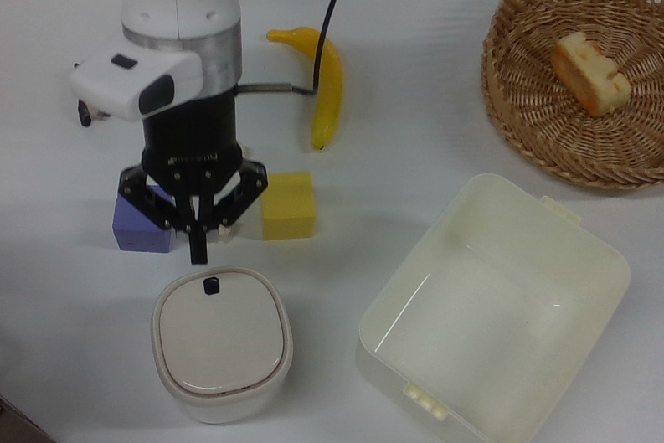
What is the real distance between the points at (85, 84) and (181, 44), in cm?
7.1
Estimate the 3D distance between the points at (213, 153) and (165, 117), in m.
0.049
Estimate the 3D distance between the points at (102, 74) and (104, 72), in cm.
0.3
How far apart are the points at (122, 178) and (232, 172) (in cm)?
9.3
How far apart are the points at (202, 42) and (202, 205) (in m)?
0.159
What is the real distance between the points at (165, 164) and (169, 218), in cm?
5.5
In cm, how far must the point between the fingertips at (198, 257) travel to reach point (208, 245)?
2.2
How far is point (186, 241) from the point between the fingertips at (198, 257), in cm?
2.7
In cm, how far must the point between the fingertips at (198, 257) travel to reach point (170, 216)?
5.8
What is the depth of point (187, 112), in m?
0.554
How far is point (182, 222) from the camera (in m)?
0.644
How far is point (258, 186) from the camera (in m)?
0.628
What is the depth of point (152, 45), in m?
0.519
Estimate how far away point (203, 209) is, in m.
0.632
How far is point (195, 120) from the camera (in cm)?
56.0
